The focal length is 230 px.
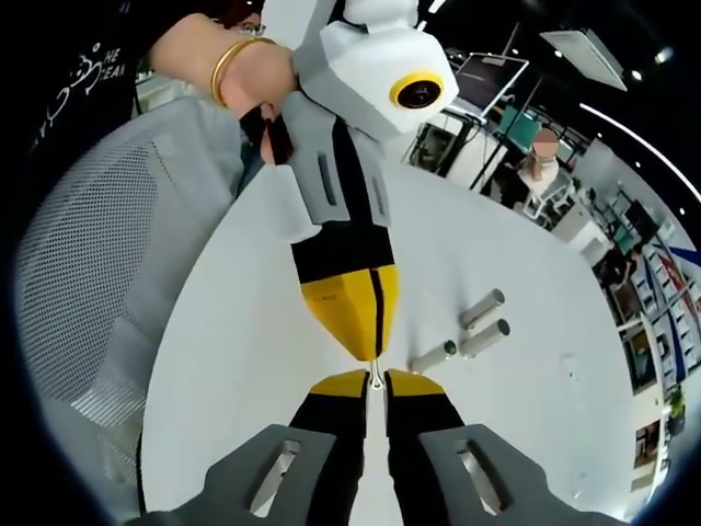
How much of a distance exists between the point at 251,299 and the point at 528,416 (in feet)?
1.199

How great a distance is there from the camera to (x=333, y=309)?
0.312ft

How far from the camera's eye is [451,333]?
25.2 centimetres

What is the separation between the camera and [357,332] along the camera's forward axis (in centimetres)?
9.8

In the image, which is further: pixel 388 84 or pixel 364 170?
pixel 364 170

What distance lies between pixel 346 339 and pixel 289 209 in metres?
0.248

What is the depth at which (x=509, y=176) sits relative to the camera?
6.151 feet

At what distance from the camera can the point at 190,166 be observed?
0.214 m

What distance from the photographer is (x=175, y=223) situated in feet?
0.719

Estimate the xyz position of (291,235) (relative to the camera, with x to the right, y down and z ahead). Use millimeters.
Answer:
(-89, -41, 274)

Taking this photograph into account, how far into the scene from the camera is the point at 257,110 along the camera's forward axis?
10.2 cm

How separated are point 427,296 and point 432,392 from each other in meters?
0.206

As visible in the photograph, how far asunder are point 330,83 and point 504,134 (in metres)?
1.875

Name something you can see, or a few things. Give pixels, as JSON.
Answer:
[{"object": "grey mesh chair", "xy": [121, 274]}, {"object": "thin silver cotter pin", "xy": [376, 376]}]

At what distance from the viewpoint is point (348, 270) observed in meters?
0.093

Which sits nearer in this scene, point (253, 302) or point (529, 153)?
point (253, 302)

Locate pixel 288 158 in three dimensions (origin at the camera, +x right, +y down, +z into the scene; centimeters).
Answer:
(-3.1, -4.4, 8.3)

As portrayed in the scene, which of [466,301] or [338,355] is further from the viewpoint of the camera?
[466,301]
